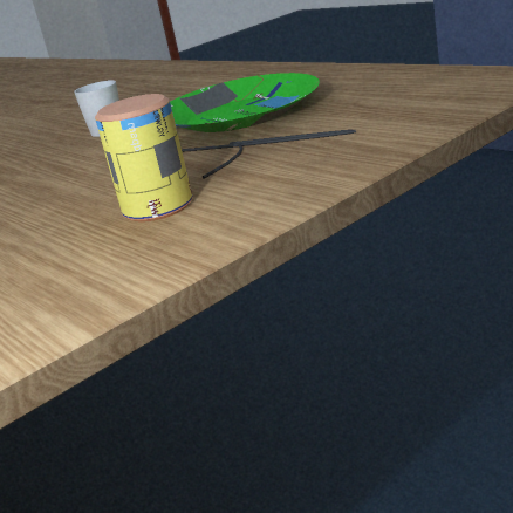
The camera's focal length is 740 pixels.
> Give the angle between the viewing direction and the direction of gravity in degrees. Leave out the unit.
65
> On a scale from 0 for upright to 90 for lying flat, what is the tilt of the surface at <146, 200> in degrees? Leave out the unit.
0
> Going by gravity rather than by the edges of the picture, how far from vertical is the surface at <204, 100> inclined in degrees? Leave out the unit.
61
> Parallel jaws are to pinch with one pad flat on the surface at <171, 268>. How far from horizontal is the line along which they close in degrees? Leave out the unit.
90
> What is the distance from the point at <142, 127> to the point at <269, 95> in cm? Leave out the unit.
42.6
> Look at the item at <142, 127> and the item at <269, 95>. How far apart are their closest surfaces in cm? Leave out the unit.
16.4
